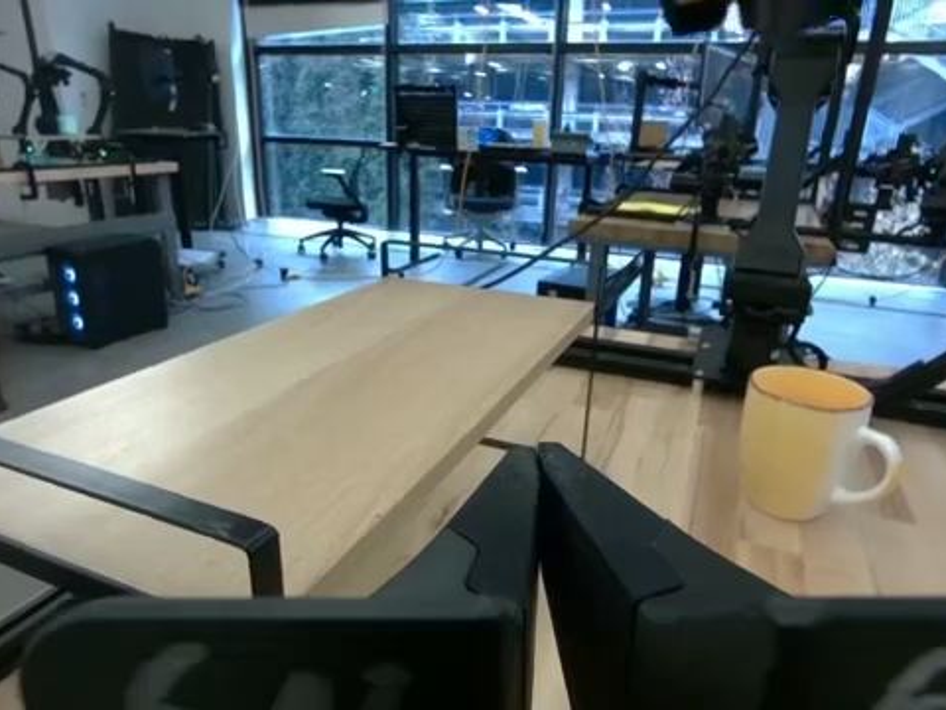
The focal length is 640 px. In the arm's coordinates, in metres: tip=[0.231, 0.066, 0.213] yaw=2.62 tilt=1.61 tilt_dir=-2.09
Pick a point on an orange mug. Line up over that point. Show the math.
Orange mug: pixel (805, 444)
Where the gripper would land: below the picture
Gap right in the picture ≈ 0.238 m
Gap up in the picture ≈ 0.327 m
Picture right, in the arm's axes = (cos(yaw), sin(yaw)) = (cos(2.62), sin(2.62)) = (-0.867, 0.498)
Picture up, in the arm's axes = (-sin(yaw), cos(yaw)) = (-0.498, -0.867)
Move = gap right * picture right + gap up * picture up = 0.238 * (-0.867, 0.498) + 0.327 * (-0.498, -0.867) = (-0.369, -0.165) m
New position = tip + move = (0.231, 0.066) + (-0.369, -0.165) = (-0.138, -0.099) m
Distance to move = sqrt((-0.369)^2 + (-0.165)^2) = 0.404 m
Lined up before moving (within 0.02 m)? 0.404 >= 0.02, so no
